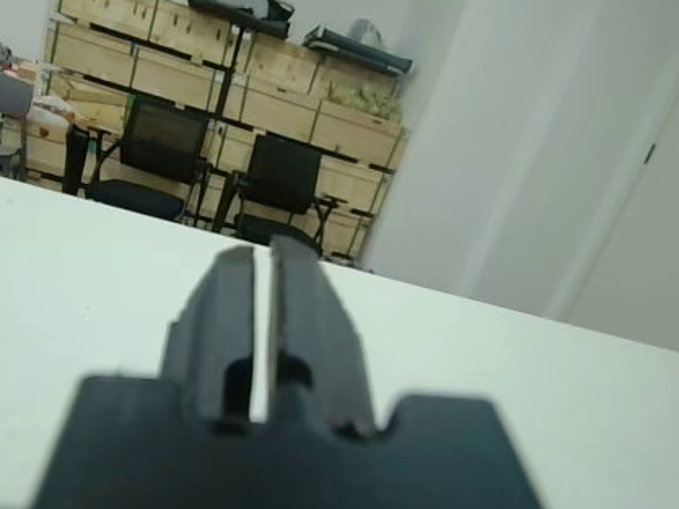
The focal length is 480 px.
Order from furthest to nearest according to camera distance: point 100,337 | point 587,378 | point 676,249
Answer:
point 676,249 → point 587,378 → point 100,337

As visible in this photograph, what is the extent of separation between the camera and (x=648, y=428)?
0.482 meters

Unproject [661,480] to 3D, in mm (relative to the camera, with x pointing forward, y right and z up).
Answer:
(381, 237, -169)

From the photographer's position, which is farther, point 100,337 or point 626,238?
point 626,238

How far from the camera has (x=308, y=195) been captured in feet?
9.360

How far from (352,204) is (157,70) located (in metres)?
1.480

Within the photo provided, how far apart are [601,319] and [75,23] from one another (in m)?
3.365

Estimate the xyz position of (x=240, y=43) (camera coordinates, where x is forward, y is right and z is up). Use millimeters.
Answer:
(2984, -607, 1286)

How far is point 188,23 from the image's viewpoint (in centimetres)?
293.6

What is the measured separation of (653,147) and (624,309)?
0.840m

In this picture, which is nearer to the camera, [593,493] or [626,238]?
[593,493]

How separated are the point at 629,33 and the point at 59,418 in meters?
3.165

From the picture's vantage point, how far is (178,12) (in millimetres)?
2920

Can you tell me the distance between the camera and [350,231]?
10.442ft

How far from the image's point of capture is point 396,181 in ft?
9.837

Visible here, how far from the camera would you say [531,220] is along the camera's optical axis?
2.804m

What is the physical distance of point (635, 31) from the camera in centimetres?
271.5

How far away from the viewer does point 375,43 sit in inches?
119.88

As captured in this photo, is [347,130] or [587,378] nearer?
[587,378]

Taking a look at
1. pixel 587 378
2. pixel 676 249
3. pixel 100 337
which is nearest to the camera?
pixel 100 337

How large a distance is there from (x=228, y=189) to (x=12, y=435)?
2749 millimetres

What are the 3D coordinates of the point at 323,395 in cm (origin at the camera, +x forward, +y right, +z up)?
(6.5, -0.2, -1.9)

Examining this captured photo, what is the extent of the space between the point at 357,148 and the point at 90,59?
68.65 inches
